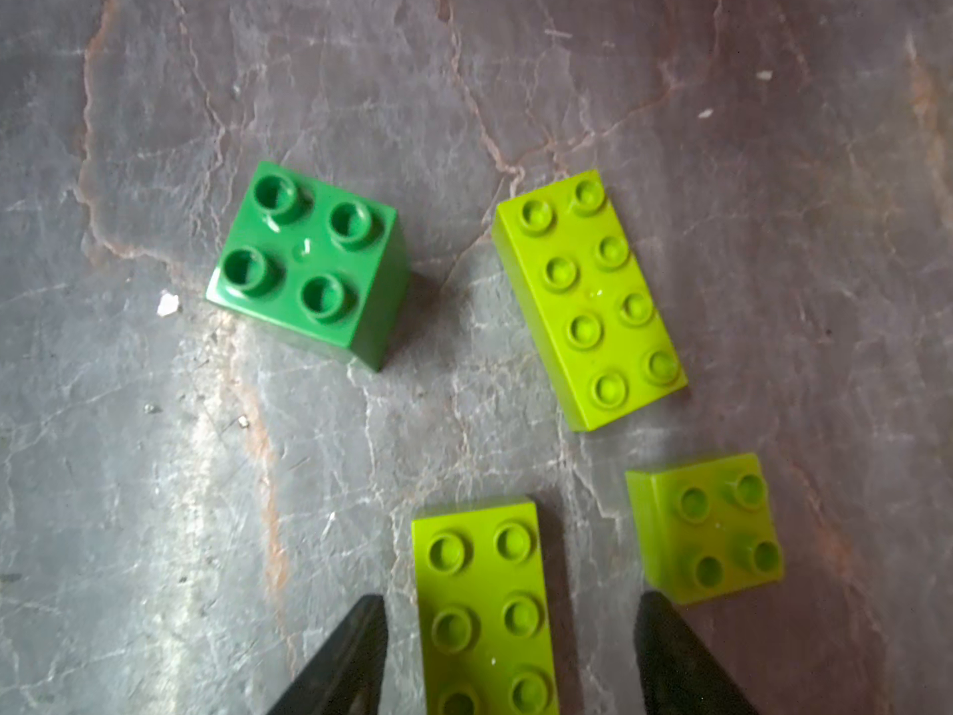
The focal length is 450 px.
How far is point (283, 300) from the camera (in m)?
0.094
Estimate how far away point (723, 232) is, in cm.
15.3
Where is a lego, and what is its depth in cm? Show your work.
Position in the image: (314, 267)
Edge pixels: (291, 334), (345, 191)
Apparent size = sqrt((345 - 291)**2 + (334 - 191)**2) = 153 px
True size ~ 3.0 cm
Depth = focal length * true size / apparent size = 450 * 3.0 / 153 = 8.8 cm
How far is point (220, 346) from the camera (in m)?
0.128
